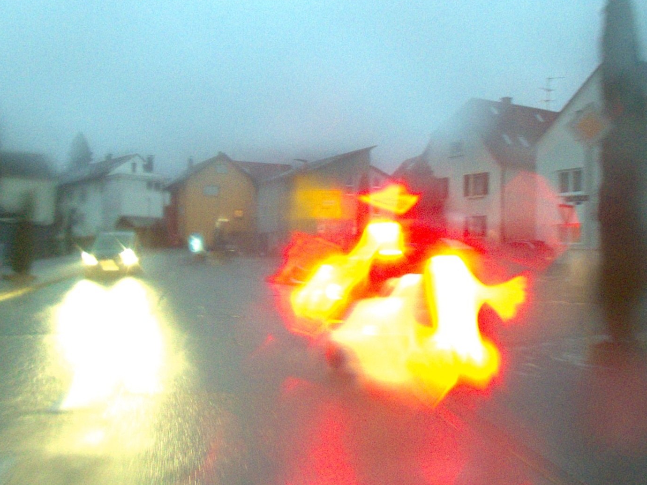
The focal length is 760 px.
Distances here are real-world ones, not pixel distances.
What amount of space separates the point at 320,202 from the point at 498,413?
2563cm

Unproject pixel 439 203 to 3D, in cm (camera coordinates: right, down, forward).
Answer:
(771, -247, 5062)

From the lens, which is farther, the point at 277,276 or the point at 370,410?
the point at 277,276

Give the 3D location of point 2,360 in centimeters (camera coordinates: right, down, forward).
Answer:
(-403, 141, 941)

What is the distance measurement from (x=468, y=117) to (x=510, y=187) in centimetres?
578

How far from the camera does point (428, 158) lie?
174 feet

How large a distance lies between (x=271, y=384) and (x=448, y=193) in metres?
44.2

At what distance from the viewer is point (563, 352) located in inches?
394

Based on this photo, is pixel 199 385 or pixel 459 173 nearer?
pixel 199 385

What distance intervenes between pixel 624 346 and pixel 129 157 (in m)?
73.5

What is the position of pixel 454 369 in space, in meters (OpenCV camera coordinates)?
(1.43, 1.32, 8.28)

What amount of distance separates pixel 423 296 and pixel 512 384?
1273 mm

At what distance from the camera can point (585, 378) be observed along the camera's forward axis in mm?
8203

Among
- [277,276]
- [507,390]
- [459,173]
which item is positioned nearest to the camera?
[507,390]

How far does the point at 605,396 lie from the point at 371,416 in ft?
7.33

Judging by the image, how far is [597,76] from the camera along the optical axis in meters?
40.7

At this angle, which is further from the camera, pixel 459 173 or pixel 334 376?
pixel 459 173

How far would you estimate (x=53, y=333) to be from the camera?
475 inches

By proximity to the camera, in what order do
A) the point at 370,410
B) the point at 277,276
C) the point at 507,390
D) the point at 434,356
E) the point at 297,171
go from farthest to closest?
1. the point at 297,171
2. the point at 277,276
3. the point at 434,356
4. the point at 507,390
5. the point at 370,410

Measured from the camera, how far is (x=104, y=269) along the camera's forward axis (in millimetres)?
25531

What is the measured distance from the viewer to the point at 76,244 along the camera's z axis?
2553 cm

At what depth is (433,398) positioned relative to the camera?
757cm

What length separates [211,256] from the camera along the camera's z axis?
123 feet
